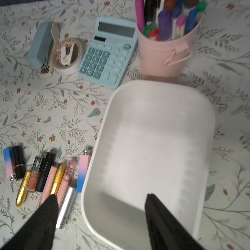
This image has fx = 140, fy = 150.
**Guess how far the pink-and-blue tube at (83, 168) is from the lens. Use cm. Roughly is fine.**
28 cm

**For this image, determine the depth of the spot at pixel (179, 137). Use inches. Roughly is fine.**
11 in

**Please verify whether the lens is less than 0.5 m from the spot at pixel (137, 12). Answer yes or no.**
yes

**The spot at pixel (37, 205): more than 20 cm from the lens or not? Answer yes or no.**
yes

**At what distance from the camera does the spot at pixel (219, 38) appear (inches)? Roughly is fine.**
13 in

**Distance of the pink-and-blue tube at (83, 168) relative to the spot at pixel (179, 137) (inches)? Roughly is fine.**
8 in

